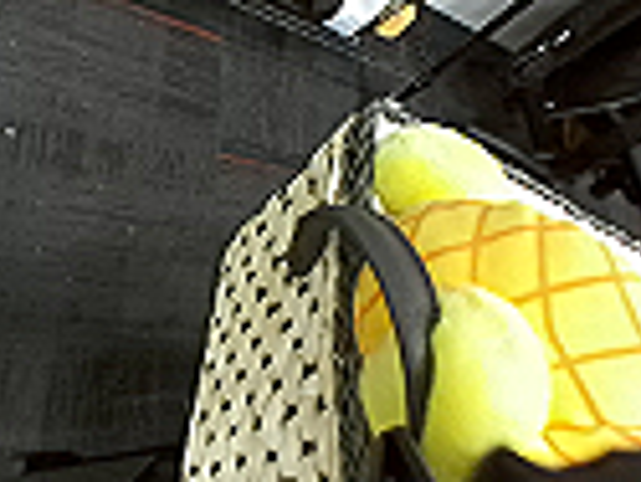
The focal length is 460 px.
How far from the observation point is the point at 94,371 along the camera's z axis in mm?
773

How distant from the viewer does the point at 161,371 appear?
827 mm

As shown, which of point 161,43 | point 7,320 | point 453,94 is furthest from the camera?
point 453,94

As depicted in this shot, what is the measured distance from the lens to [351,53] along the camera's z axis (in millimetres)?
1341

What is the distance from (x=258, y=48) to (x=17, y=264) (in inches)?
28.82

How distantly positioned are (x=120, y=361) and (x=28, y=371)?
13.2 cm

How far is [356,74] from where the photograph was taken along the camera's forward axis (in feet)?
4.353

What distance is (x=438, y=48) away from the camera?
159.0cm

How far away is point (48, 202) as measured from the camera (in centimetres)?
81.0

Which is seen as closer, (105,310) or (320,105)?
(105,310)

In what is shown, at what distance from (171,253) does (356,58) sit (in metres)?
0.812

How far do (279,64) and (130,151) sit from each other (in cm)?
46.6

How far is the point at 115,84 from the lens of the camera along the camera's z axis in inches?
36.66

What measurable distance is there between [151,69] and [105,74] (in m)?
0.095

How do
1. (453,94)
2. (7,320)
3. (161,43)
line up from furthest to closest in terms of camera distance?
(453,94) > (161,43) > (7,320)

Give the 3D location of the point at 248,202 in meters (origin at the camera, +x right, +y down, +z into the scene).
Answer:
(-0.155, -0.084, 1.021)

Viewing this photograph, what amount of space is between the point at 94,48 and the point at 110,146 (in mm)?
205

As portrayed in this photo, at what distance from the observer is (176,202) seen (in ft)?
3.060

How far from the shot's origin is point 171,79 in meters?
1.005

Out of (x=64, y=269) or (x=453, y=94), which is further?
(x=453, y=94)

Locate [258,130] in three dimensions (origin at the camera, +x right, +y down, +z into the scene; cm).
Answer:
(-14.2, -25.7, 109.1)

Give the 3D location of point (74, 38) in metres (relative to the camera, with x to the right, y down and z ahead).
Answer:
(-0.470, -0.389, 0.913)

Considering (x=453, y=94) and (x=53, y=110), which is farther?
(x=453, y=94)
